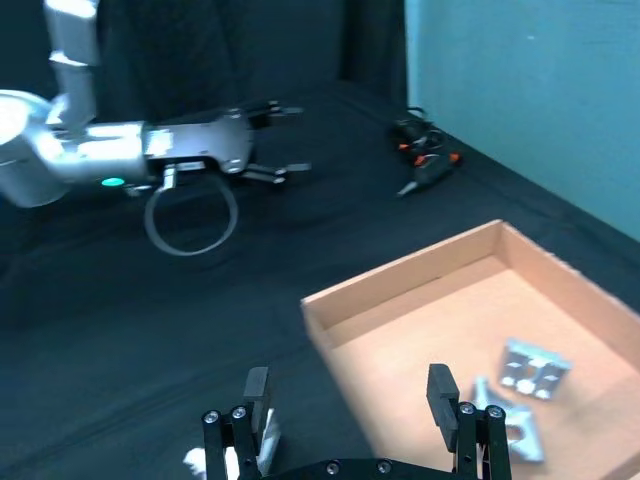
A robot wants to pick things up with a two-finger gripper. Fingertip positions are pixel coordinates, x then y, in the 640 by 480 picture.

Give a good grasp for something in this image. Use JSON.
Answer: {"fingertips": [[467, 353], [595, 408]]}

